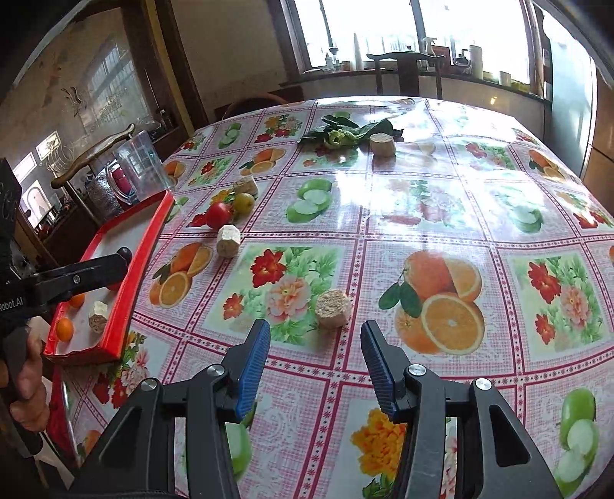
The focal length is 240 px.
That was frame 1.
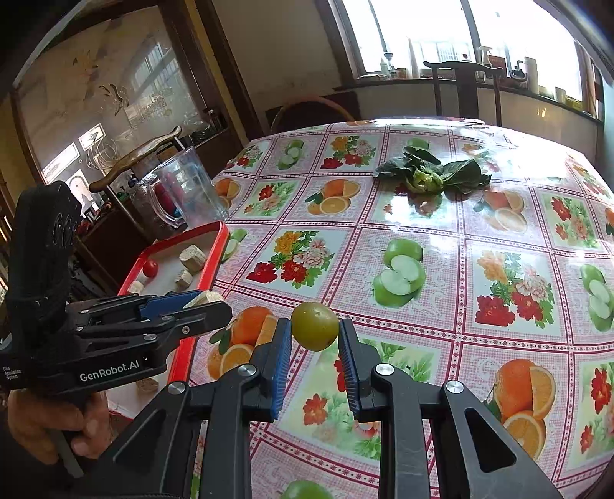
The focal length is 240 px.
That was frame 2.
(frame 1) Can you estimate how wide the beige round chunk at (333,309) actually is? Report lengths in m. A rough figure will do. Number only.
0.02
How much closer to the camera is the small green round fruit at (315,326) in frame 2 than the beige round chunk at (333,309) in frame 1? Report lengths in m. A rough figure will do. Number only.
0.03
